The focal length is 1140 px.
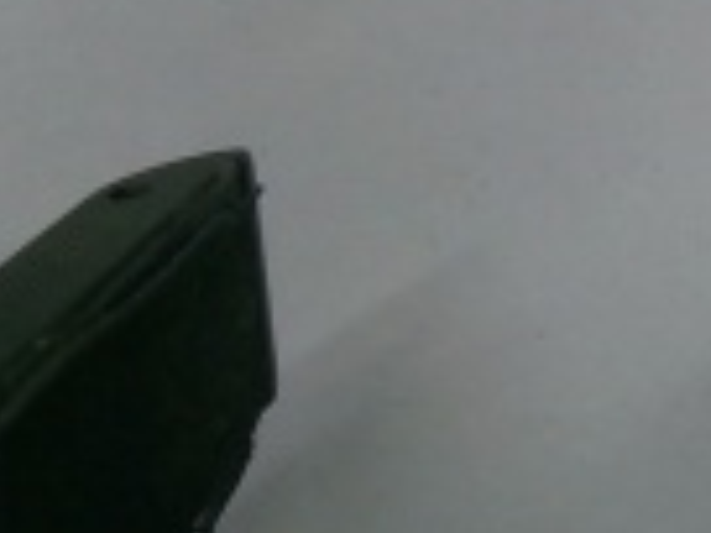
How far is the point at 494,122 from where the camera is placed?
0.425ft

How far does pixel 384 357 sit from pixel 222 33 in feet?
0.148

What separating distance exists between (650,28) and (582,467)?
5.2 cm

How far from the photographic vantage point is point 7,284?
0.080m

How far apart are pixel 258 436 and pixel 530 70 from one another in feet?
0.163

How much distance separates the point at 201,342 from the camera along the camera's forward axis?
0.285 ft

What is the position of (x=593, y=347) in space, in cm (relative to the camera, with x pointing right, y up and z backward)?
(2.5, -0.9, -11.8)

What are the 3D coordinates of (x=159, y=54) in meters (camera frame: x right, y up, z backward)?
(-0.022, 0.025, -0.140)

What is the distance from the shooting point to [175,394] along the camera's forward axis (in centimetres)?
8.5

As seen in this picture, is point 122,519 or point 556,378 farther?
point 556,378

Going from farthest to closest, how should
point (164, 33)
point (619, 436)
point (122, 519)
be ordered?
point (164, 33)
point (619, 436)
point (122, 519)

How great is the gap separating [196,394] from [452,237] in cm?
4.5

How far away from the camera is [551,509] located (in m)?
0.113

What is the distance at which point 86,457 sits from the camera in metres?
0.076

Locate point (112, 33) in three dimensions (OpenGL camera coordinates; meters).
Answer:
(-0.028, 0.028, -0.143)

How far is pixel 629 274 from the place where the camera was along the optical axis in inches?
4.73

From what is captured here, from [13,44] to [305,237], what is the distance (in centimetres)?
4.4

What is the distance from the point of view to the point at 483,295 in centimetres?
12.2

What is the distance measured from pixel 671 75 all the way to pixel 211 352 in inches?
2.63

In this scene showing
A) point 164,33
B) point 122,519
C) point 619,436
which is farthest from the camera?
point 164,33

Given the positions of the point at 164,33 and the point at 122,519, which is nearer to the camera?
the point at 122,519

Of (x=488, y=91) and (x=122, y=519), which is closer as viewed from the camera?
(x=122, y=519)

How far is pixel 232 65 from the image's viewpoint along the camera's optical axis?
0.138 m
